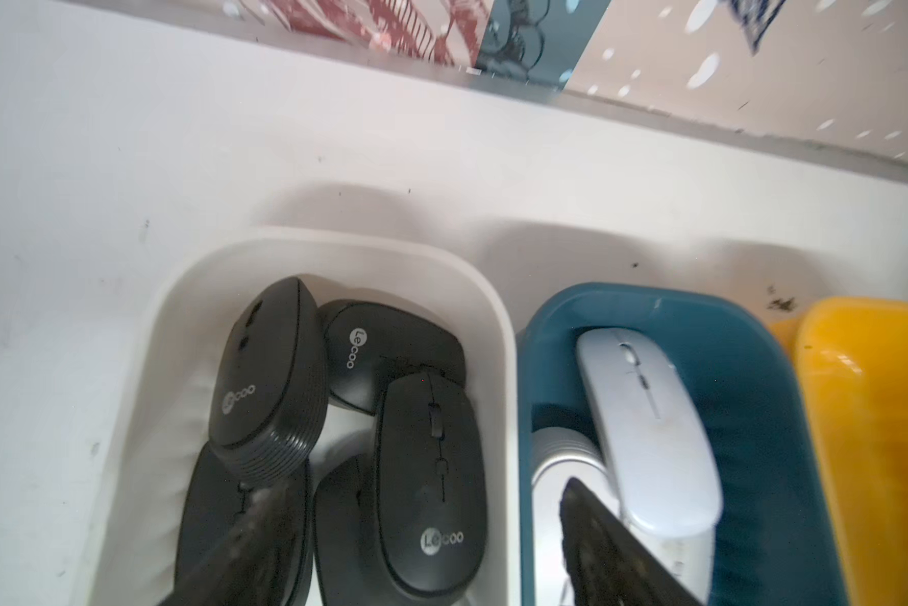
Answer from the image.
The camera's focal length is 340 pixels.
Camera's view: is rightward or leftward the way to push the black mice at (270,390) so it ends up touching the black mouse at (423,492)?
Rightward
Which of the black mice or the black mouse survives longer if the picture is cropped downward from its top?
The black mouse
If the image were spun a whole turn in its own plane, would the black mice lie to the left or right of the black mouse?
Left
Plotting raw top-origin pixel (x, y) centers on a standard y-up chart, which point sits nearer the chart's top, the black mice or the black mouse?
The black mouse
